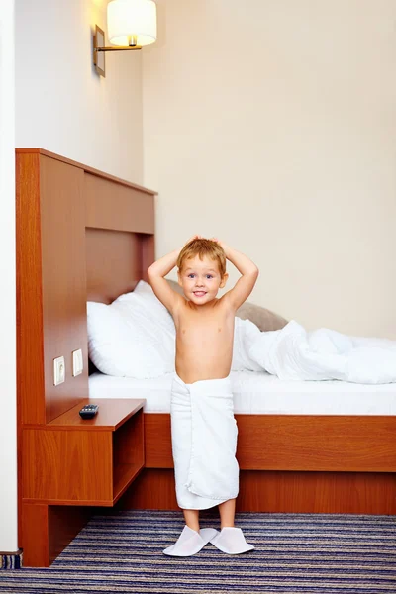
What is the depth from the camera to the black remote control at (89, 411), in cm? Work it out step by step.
Edge pixels: (79, 411), (98, 411)
Real span across the line of sight ≈ 6.1 cm
Span in pixels = 98 - 79 = 19 px
Focal length ≈ 740 px
Distance = focal length · real span / span in pixels = 740 · 6.1 / 19 = 237.6 cm
